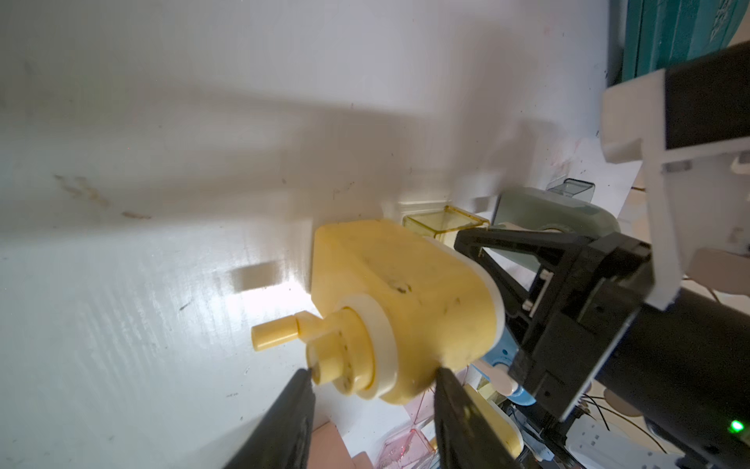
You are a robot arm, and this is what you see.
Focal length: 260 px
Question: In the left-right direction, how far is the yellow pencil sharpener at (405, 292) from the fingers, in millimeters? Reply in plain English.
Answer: The sideways correction needed to align the end effector with the yellow pencil sharpener at (405, 292) is 12 mm to the right.

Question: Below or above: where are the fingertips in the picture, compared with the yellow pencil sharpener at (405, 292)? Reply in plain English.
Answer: The fingertips appear below the yellow pencil sharpener at (405, 292) in the picture.

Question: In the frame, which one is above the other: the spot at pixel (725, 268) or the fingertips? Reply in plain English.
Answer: The spot at pixel (725, 268) appears above the fingertips in the frame.

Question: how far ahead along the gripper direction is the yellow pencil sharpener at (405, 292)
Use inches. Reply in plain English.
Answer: The axial distance from the jaws to the yellow pencil sharpener at (405, 292) is 0.6 in.

